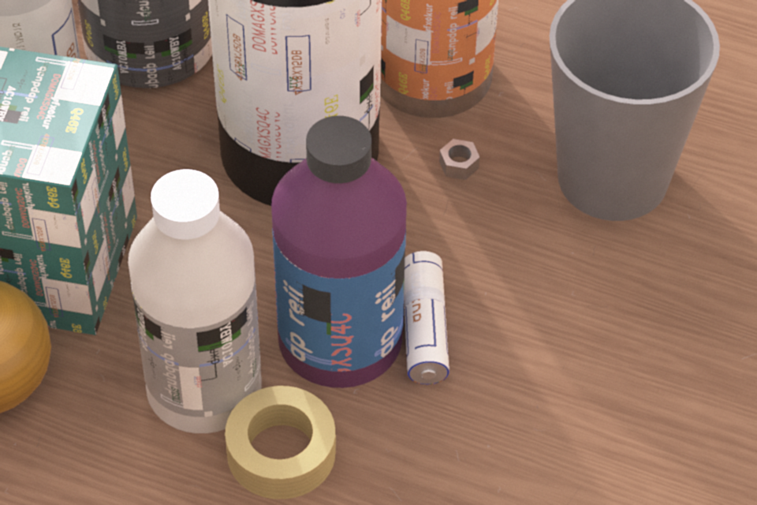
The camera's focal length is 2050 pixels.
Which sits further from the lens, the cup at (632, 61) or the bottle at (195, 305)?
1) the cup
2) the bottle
1
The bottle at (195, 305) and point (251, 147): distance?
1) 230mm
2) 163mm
2
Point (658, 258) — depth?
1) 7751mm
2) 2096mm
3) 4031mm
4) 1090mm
4
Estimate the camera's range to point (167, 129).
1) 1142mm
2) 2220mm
1
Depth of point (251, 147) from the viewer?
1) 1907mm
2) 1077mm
2
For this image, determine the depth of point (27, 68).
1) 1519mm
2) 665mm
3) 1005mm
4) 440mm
3
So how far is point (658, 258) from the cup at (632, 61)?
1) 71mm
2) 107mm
2
